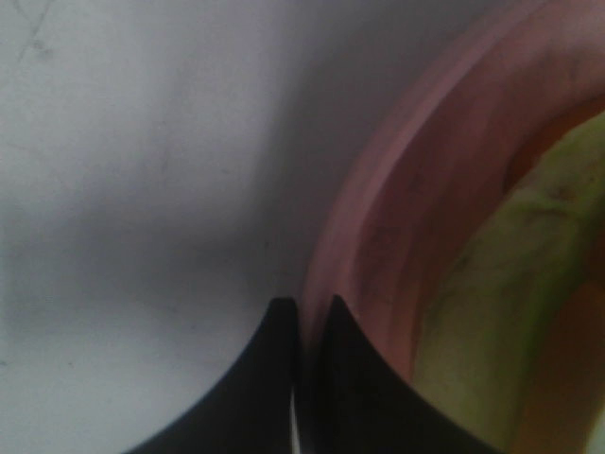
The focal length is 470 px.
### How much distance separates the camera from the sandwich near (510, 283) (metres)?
0.113 m.

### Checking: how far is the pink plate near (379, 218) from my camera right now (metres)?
0.114 m.

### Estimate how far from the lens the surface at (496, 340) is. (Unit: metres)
0.114 m.

